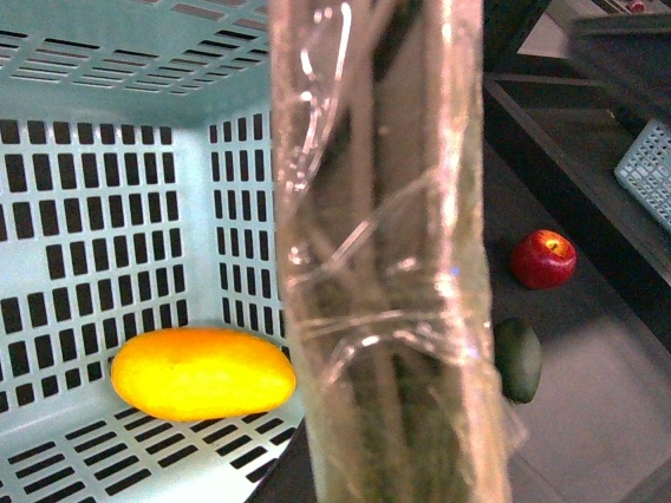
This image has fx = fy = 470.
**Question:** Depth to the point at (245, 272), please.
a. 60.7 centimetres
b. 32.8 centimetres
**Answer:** b. 32.8 centimetres

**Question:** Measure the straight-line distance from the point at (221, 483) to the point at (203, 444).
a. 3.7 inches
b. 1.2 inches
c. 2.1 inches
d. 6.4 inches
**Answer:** b. 1.2 inches

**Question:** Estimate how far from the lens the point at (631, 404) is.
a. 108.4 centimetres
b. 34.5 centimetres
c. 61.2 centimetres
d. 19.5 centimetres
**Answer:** c. 61.2 centimetres

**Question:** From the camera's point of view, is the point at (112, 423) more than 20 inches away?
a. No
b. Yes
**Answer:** a. No

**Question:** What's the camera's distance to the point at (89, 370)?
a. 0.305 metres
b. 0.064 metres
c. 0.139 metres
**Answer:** a. 0.305 metres

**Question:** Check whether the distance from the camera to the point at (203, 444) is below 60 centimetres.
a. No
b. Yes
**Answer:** b. Yes

